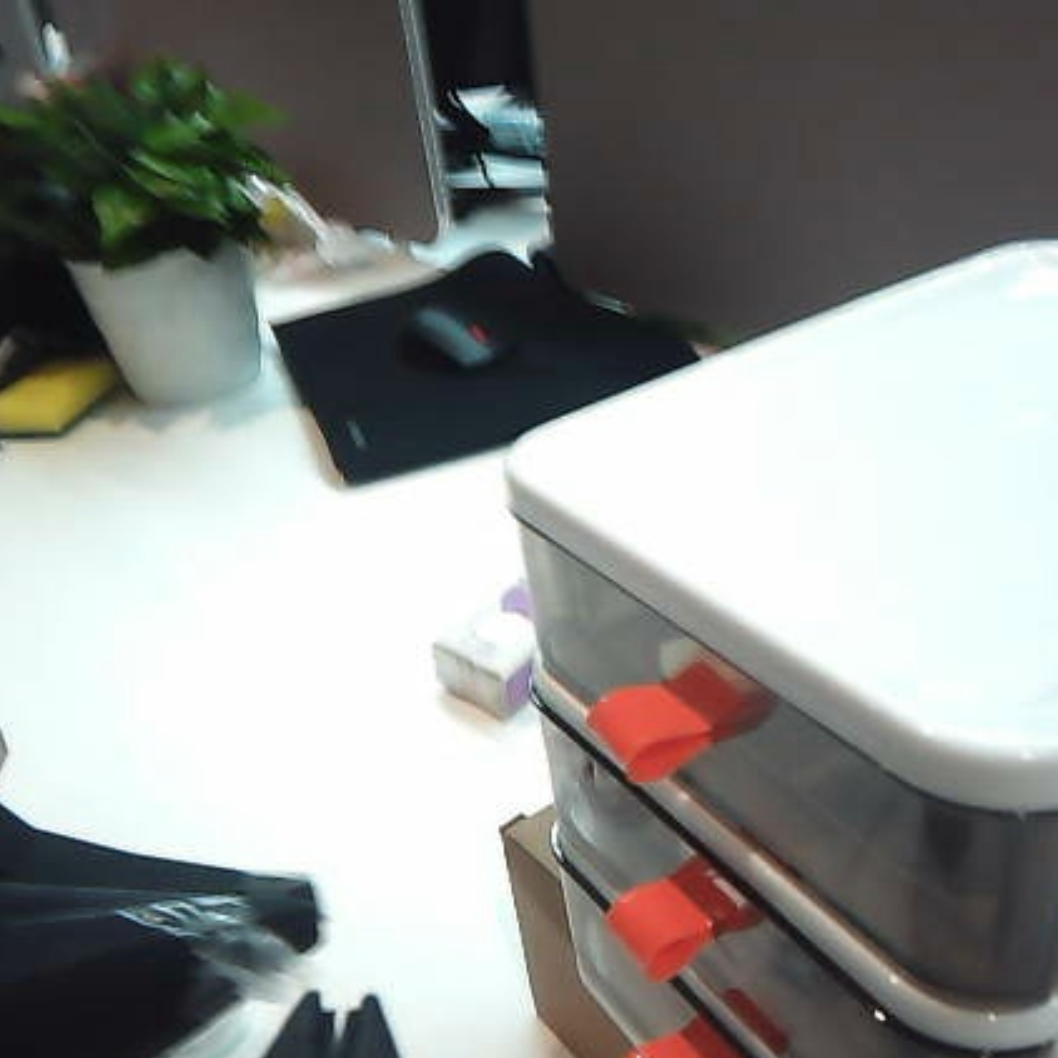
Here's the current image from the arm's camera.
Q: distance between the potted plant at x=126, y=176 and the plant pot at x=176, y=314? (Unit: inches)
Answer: I'd say 4.6in.
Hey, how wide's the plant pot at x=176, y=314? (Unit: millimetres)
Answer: 130mm
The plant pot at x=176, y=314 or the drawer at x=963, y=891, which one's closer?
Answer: The drawer is nearer.
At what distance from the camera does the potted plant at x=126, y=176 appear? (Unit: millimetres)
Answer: I'd say 850mm.
